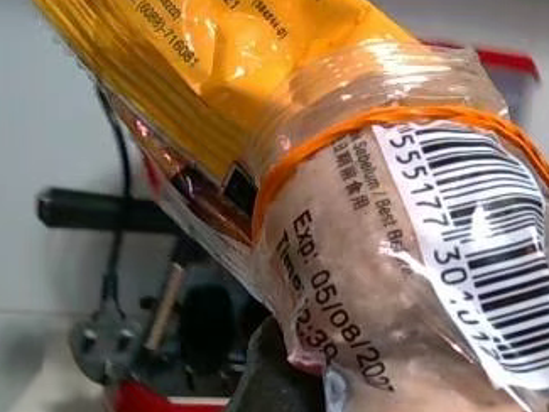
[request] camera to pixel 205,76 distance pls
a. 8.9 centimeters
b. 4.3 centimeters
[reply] a
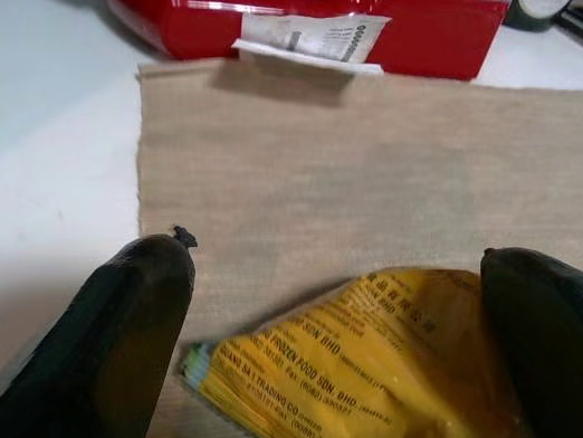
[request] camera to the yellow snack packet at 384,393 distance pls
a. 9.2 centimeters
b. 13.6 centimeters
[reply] a
